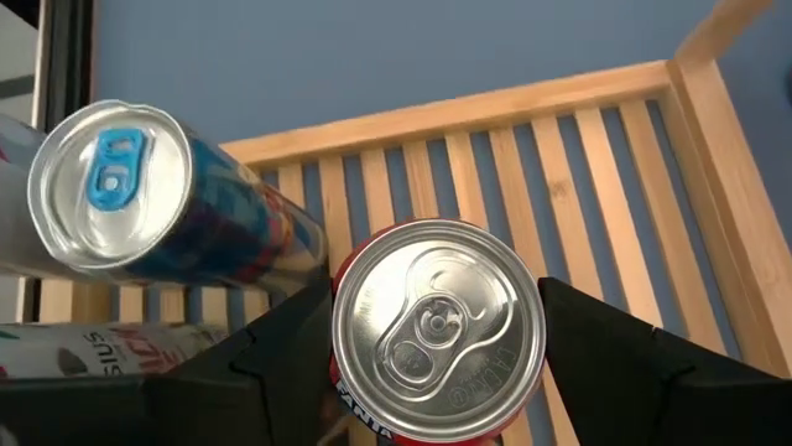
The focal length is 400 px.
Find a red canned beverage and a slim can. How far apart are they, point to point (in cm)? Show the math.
Red canned beverage: at (438, 359), depth ≈ 11.0 cm
Slim can: at (155, 212), depth ≈ 11.1 cm
Difference across the image ≈ 8.9 cm
Depth difference = 11.1 - 11.0 = 0.1 cm
Straight-line distance = √(difference across the image² + depth difference²) = √(8.9² + 0.1²) = 8.9 cm
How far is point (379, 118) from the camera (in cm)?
25.0
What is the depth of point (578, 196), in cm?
23.7
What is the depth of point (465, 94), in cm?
26.9
